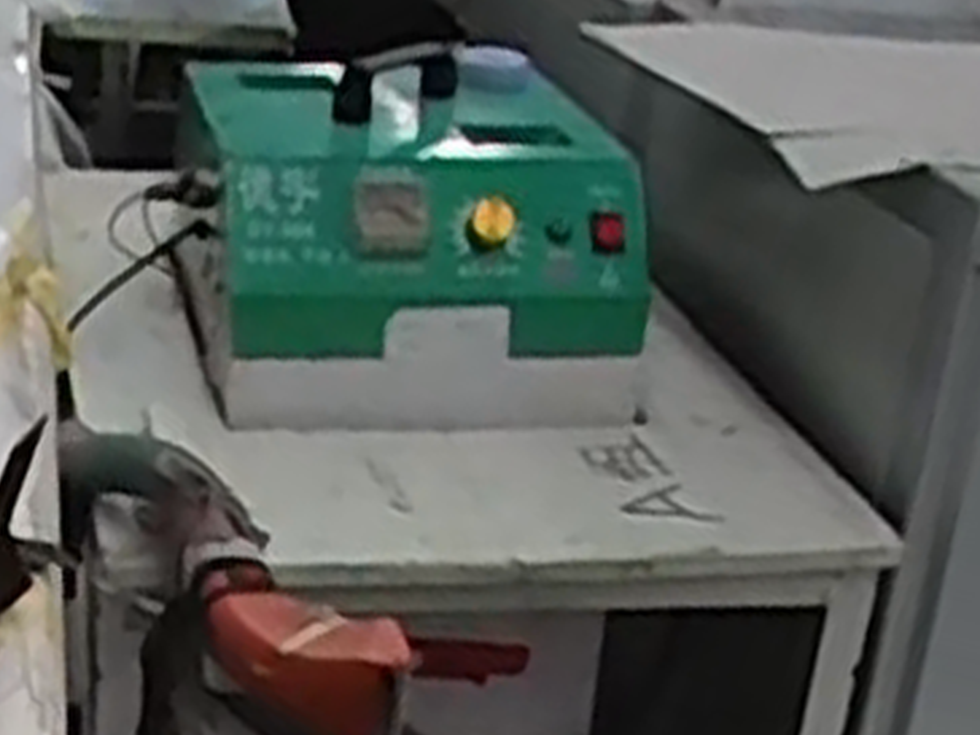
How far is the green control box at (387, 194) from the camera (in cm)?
142.0
